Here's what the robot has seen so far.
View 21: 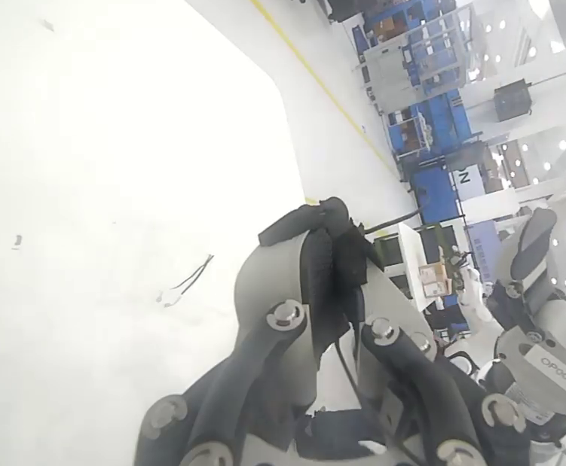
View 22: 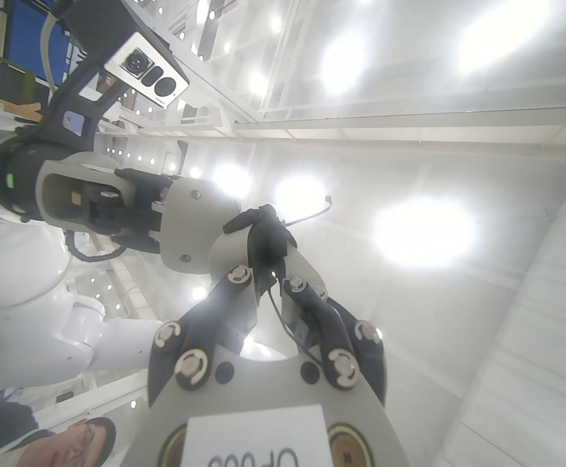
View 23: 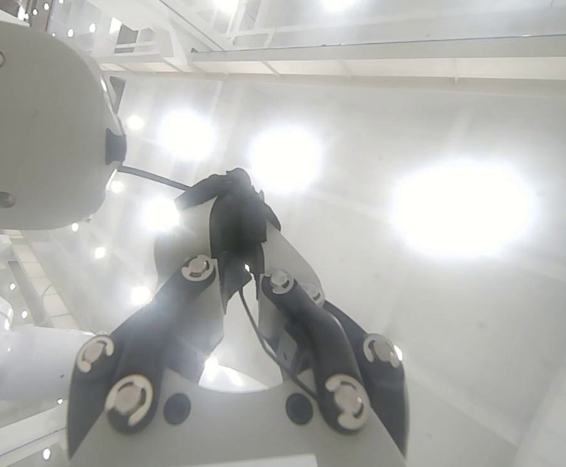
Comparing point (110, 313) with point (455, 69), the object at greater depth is point (110, 313).
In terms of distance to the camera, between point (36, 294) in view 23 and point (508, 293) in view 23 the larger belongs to point (36, 294) in view 23.
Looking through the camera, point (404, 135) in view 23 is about 4.33m away.
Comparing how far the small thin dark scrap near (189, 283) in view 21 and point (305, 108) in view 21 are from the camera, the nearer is the small thin dark scrap near (189, 283) in view 21.
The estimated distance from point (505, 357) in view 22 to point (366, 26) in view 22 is 6.67m.
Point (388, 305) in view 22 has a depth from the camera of 4.31m.
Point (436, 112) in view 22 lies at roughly 3.47m from the camera.
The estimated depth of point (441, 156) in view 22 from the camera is 3.81m.
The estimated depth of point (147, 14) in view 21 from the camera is 0.46m.
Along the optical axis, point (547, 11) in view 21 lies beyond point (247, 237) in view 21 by 3.91m.
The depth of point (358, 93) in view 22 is 3.98m.
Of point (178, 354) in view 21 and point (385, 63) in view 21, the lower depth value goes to point (178, 354) in view 21.
